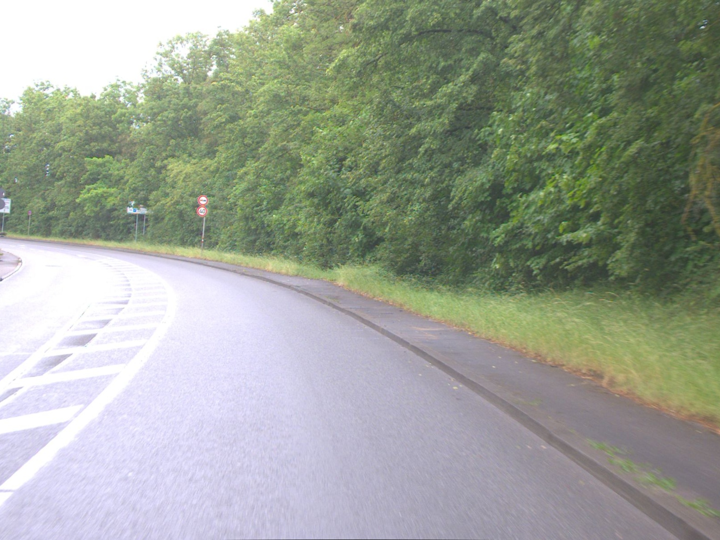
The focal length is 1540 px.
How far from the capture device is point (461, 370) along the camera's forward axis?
17.9 meters

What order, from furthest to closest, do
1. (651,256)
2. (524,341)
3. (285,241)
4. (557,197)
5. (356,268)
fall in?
(285,241)
(356,268)
(557,197)
(651,256)
(524,341)

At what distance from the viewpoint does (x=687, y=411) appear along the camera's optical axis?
13.2 m

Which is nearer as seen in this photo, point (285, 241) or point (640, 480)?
point (640, 480)

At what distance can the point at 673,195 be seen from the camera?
83.3 ft

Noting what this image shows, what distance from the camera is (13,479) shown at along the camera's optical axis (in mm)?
9879

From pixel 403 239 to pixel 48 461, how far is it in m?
34.2

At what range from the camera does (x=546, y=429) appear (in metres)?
12.4

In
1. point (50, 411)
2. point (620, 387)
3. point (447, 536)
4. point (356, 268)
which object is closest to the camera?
point (447, 536)

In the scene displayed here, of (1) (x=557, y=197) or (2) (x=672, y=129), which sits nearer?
(2) (x=672, y=129)

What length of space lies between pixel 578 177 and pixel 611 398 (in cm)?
1559

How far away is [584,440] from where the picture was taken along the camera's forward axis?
11364 mm

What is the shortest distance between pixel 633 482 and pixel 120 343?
44.6 feet

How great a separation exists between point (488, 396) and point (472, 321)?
10.6 meters

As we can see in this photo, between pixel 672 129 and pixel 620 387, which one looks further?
pixel 672 129

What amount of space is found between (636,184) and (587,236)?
251 cm

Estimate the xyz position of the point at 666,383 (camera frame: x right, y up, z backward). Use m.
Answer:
(2.89, -1.06, -14.57)

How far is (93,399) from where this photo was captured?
14732 mm

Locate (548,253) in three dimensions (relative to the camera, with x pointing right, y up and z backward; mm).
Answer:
(4190, 371, -34338)

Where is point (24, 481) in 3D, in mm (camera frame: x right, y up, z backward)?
(-2147, -1341, -9847)

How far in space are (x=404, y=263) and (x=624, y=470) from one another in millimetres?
34253

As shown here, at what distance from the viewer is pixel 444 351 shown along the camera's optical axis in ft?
66.3

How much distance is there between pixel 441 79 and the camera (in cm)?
3710
